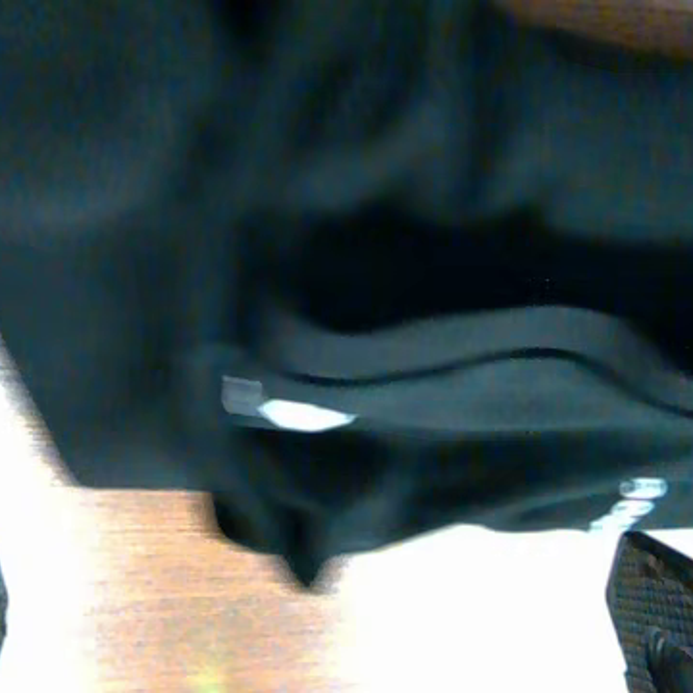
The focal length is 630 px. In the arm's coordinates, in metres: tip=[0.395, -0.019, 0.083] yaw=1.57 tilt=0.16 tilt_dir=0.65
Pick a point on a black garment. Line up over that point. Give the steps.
Black garment: pixel (522, 241)
Going straight down, the gripper lands at: (276, 287)
Offset right in the image ≈ 0.069 m
Offset up in the image ≈ 0.009 m
Image right, in the arm's axes = (cos(yaw), sin(yaw)) = (cos(1.57), sin(1.57)) = (0.001, 1.000)
Image up, in the arm's axes = (-sin(yaw), cos(yaw)) = (-1.000, 0.001)
Move = offset right × image right + offset up × image up = 0.069 × (0.001, 1.000) + 0.009 × (-1.000, 0.001) = (-0.009, 0.069) m
New position = tip + move = (0.395, -0.019) + (-0.009, 0.069) = (0.386, 0.050) m
Length of the move = √((-0.009)² + 0.069²) = 0.070 m
Lined up before the move (within 0.02 m)? 0.070 ≥ 0.02, so no
